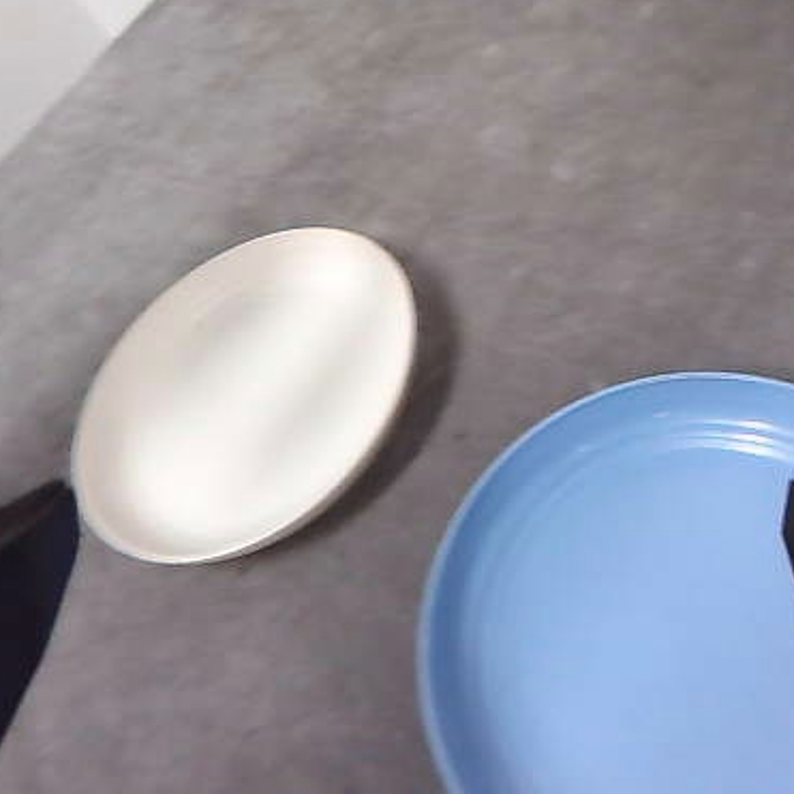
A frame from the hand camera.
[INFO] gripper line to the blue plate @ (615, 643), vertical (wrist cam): down: 0.183 meters
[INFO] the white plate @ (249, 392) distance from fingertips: 0.410 meters
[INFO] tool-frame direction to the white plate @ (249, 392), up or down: down
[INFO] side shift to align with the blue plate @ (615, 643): right: 0.068 meters
